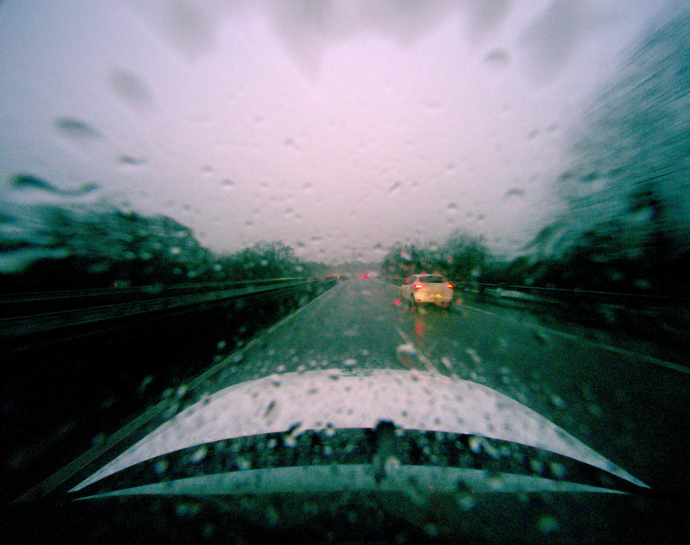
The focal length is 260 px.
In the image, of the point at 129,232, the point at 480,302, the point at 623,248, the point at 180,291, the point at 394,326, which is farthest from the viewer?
the point at 129,232

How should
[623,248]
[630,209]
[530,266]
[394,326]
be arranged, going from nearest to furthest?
1. [394,326]
2. [630,209]
3. [623,248]
4. [530,266]

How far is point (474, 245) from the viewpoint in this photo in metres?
37.6

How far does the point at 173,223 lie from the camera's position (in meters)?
31.0

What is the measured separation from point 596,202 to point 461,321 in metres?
9.65

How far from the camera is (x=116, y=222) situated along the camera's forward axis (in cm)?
2243

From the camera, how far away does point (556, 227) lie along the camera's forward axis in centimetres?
1672

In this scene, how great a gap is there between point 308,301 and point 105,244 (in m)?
19.2

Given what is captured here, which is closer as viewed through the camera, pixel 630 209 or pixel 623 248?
pixel 630 209

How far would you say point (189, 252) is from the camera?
3148 cm

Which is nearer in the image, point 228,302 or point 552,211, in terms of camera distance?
point 228,302

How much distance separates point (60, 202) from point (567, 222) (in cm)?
3715

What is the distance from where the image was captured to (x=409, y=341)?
5.86 metres

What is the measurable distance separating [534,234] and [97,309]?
20719 millimetres

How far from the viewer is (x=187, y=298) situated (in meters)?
6.14

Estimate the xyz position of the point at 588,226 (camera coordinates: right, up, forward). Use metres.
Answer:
(12.66, 2.35, 13.69)

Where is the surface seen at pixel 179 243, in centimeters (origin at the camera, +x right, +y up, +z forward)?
(-1954, 311, 2964)

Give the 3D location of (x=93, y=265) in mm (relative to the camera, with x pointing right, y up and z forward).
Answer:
(-19750, 440, 19907)

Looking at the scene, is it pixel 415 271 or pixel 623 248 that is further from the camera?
pixel 623 248

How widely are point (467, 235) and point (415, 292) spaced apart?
29937 mm

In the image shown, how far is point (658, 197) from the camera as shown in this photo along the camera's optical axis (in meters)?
11.2

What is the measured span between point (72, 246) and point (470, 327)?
26915 mm

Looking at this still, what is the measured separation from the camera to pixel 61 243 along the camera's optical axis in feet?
64.7
